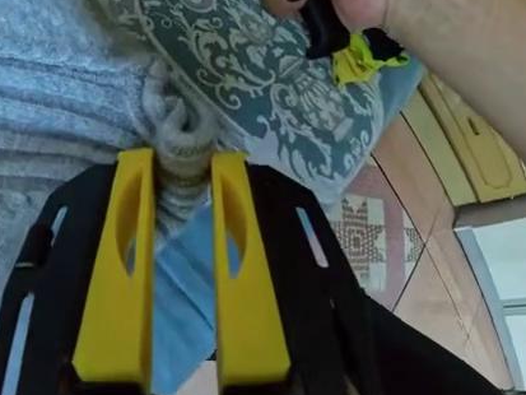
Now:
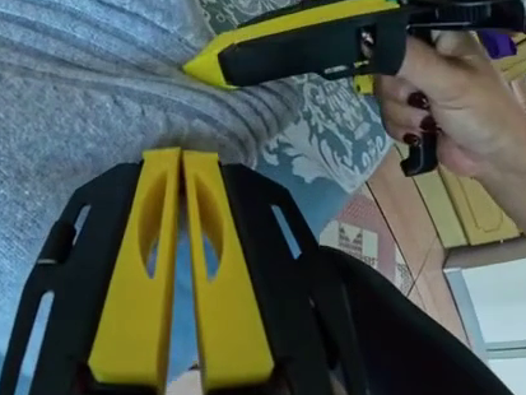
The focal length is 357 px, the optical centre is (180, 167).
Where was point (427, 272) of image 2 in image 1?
[437, 232]
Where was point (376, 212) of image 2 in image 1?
[381, 178]
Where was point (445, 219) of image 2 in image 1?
[451, 175]
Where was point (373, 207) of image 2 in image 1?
[378, 174]
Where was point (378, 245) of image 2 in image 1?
[385, 213]
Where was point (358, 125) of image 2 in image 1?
[338, 123]
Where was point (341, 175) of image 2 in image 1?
[318, 184]
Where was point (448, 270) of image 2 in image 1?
[459, 229]
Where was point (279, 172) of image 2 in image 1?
hidden
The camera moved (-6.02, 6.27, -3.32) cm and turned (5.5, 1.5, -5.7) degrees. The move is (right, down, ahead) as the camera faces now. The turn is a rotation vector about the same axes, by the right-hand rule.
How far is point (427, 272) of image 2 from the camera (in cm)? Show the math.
In image 1: (437, 232)
Lens distortion: too large to triangulate
Depth by eye ≈ 155.4 cm
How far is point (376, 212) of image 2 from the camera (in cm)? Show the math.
In image 1: (381, 178)
Lens distortion: too large to triangulate
Depth by eye ≈ 143.1 cm
